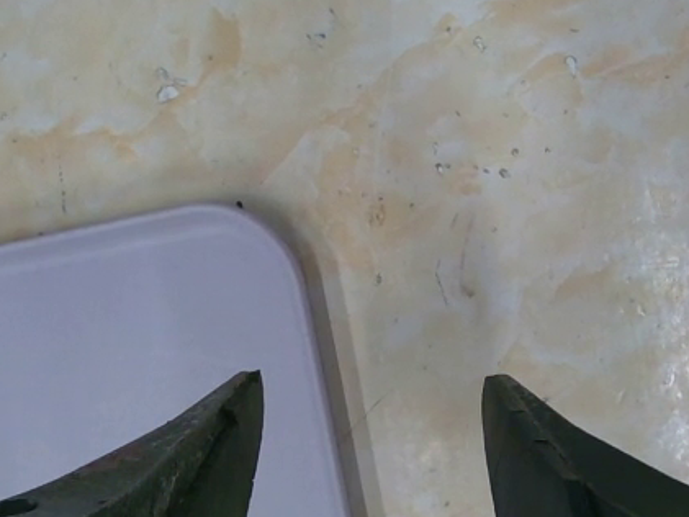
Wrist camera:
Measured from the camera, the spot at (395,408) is 0.218 m away.
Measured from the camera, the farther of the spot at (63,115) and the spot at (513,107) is the spot at (63,115).
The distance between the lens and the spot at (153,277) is 0.238 m.
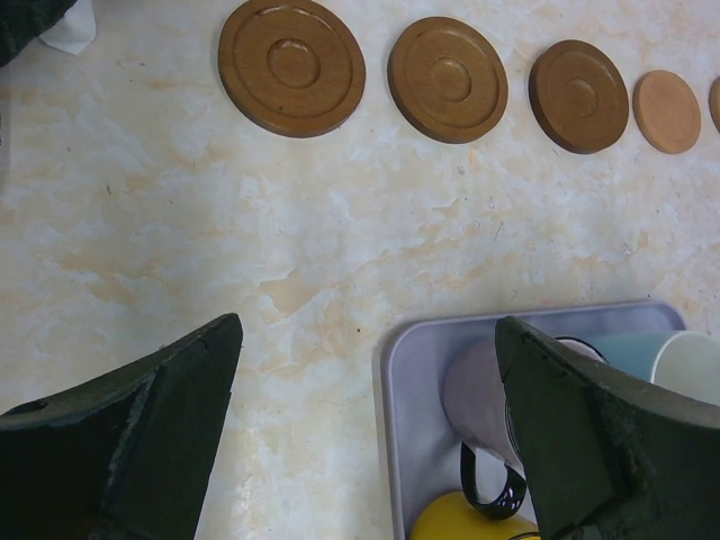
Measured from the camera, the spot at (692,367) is 0.308 m away.
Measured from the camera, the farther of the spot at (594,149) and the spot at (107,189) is the spot at (594,149).
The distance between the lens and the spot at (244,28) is 0.316 m.
